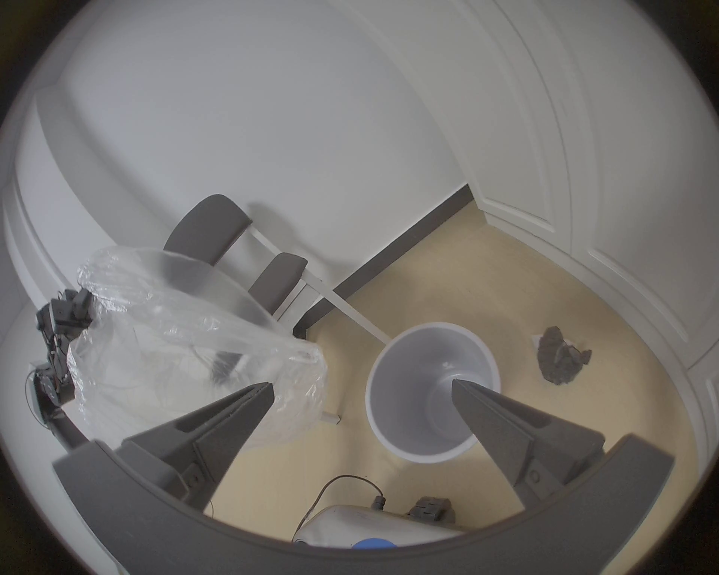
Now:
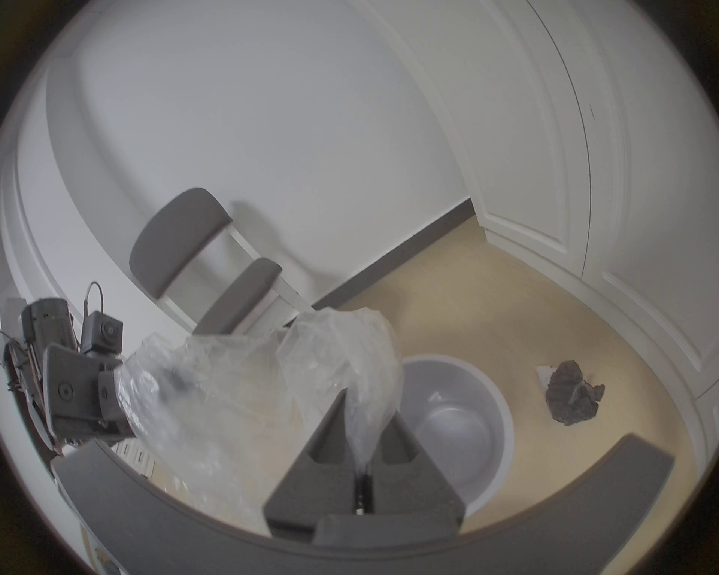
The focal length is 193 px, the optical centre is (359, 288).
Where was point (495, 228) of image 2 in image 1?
[492, 211]
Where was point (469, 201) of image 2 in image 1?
[467, 187]
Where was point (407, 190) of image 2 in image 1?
[410, 180]
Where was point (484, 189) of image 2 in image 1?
[479, 176]
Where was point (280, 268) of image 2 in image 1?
[305, 261]
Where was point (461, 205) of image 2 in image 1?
[460, 191]
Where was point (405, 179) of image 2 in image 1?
[407, 170]
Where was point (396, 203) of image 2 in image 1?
[400, 193]
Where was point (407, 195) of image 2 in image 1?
[410, 184]
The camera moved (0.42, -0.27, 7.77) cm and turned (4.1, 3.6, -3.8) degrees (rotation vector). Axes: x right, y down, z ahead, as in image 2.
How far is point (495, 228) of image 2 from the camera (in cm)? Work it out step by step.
Match in image 1: (492, 211)
Lens distortion: too large to triangulate
Depth: about 53.1 cm
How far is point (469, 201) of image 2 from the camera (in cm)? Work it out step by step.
Match in image 1: (467, 187)
Lens distortion: too large to triangulate
Depth: about 76.5 cm
